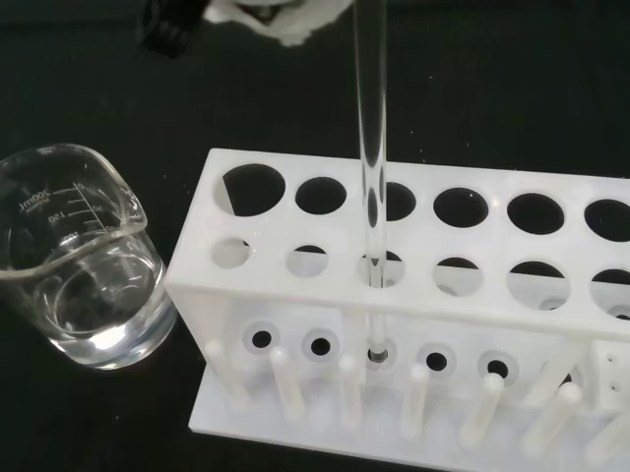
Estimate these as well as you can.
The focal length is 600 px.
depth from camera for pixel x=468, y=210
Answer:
About 34.4 centimetres.
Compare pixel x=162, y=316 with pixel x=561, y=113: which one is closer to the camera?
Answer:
Pixel x=162, y=316.
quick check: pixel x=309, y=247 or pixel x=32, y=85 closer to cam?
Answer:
Pixel x=309, y=247.
